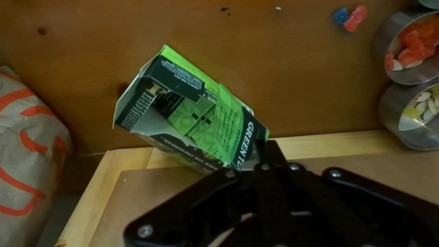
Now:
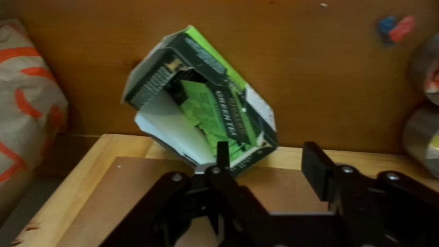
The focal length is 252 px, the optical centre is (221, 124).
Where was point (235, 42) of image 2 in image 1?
[207, 53]
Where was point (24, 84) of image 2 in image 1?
[26, 126]
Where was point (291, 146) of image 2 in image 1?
[279, 137]
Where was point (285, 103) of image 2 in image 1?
[264, 99]
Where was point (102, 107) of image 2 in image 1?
[100, 128]
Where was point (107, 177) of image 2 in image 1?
[116, 192]
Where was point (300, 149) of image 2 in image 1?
[286, 138]
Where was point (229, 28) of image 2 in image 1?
[199, 42]
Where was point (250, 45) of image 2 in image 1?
[221, 54]
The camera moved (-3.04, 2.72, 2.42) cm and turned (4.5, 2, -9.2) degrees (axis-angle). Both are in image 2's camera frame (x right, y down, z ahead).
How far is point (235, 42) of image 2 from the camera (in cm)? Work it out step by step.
Same point in image 1: (207, 53)
Lens distortion: small
With the camera's turn undone = (207, 53) rotated by (-4.5, -2, 9.2) degrees = (208, 72)
Shift in y = 72 - 42 = 30 px
Pixels from centre = 72 - 124 = -52 px
Depth = (focal length * move down - pixels from centre * move ahead) / shift = (252 * 2.72 - (-52) * 2.42) / 30 = (685.44 - (-125.84)) / 30 = 811.28 / 30 = 27.0 cm
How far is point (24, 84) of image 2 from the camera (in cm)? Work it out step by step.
Same point in image 1: (26, 126)
Lens distortion: small
With the camera's turn undone = (26, 126) rotated by (-4.5, -2, 9.2) degrees = (12, 113)
Shift in y = 113 - 84 = 29 px
Pixels from centre = 113 - 124 = -11 px
Depth = (focal length * move down - pixels from centre * move ahead) / shift = (252 * 2.72 - (-11) * 2.42) / 29 = (685.44 - (-26.62)) / 29 = 712.06 / 29 = 24.6 cm
